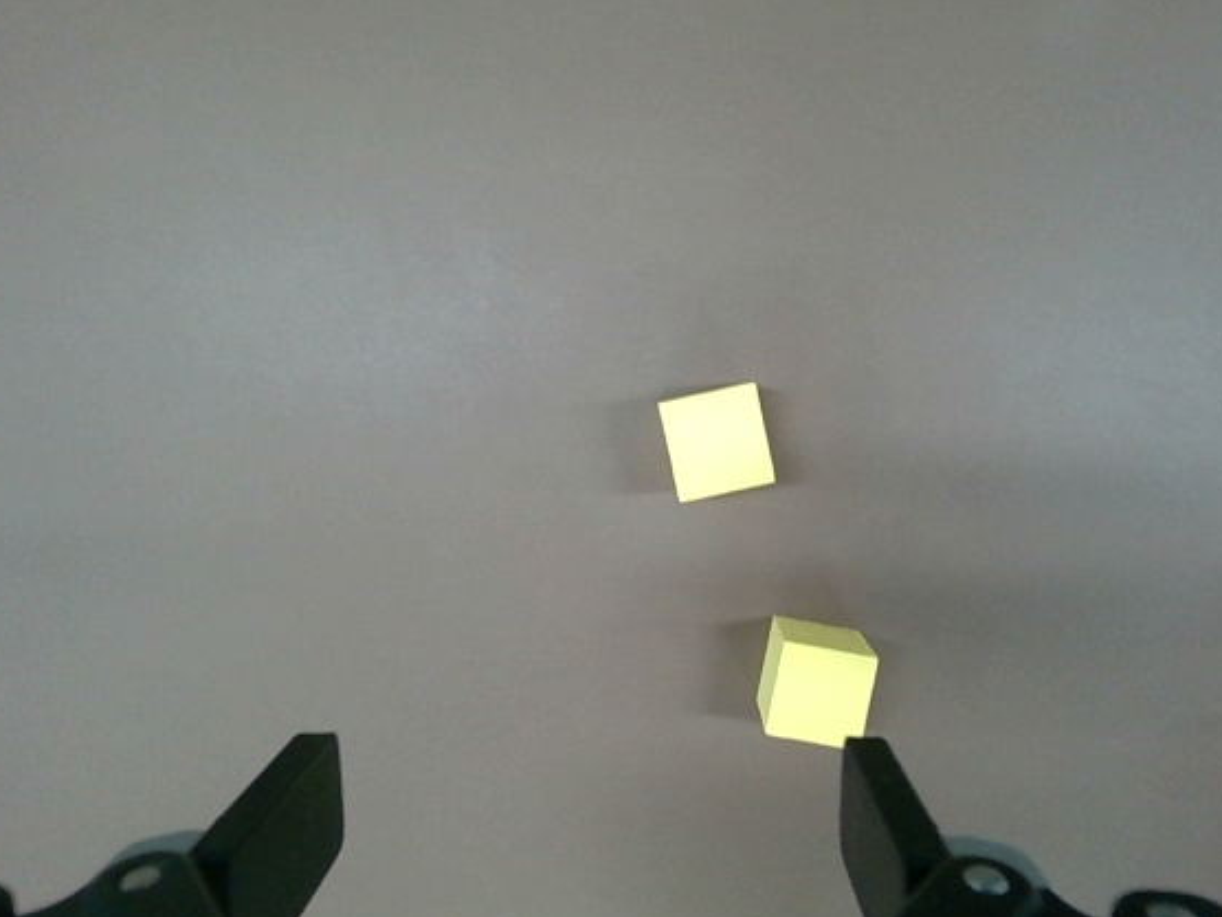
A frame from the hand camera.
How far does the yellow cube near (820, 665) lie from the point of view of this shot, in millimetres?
The depth is 535 millimetres.
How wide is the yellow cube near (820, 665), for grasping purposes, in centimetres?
Looks like 6.8 centimetres.
